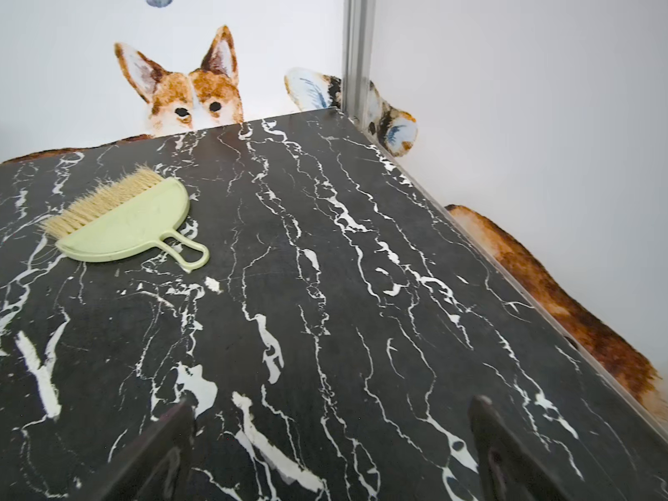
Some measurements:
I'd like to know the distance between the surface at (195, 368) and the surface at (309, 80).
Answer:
The distance of the surface at (195, 368) from the surface at (309, 80) is about 42.7 cm.
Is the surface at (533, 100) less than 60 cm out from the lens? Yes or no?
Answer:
yes
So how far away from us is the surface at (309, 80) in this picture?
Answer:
From the lens, the surface at (309, 80) is about 45.6 cm away.
